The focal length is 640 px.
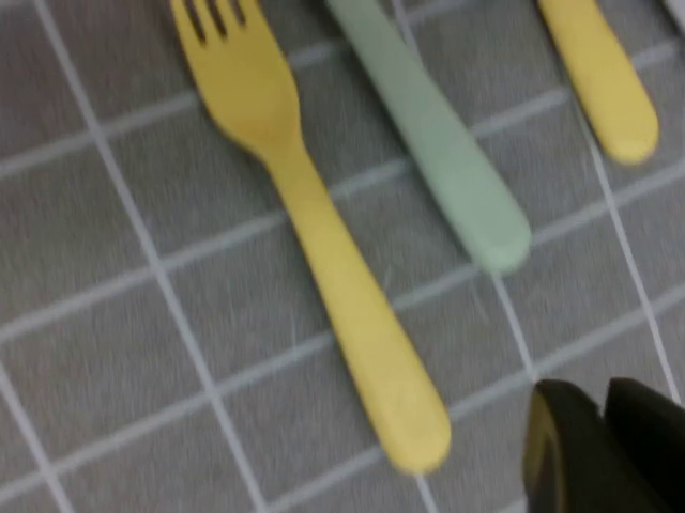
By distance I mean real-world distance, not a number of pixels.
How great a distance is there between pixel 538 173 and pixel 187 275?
12.4cm

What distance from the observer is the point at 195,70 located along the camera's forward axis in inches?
7.63

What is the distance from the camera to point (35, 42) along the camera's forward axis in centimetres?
18.6

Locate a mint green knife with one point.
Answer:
(435,134)

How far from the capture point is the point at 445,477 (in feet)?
0.716

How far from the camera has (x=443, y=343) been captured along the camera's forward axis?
218mm

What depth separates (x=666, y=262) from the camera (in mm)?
239

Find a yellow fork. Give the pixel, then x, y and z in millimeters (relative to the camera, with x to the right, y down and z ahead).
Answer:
(309, 230), at (-9, -11, 201)

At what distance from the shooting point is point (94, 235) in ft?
0.624

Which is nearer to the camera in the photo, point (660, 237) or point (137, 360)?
point (137, 360)

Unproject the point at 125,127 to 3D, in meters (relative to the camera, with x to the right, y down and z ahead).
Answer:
(-0.063, -0.041, 0.192)

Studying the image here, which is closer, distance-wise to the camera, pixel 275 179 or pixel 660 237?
pixel 275 179

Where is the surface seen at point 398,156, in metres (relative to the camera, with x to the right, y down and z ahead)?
(0.020, -0.036, 0.213)

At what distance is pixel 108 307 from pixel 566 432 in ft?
0.465

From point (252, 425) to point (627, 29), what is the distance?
0.626 feet

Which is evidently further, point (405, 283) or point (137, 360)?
point (405, 283)

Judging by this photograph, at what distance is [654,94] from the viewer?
0.778 ft

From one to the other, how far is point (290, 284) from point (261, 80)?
0.063 m

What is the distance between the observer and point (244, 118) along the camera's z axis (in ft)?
0.643
